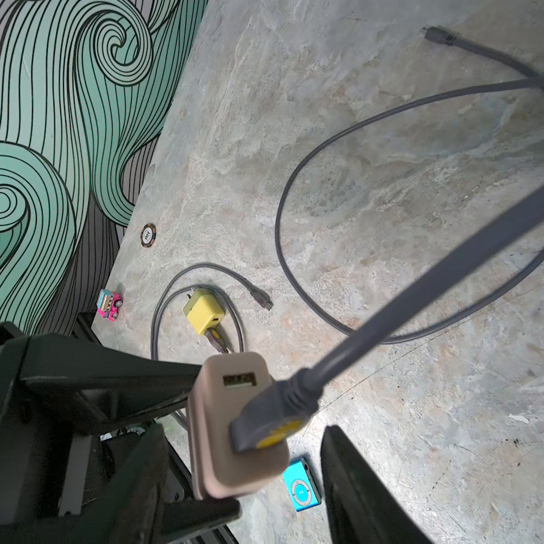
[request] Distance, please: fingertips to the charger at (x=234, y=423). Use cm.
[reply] 0.6 cm
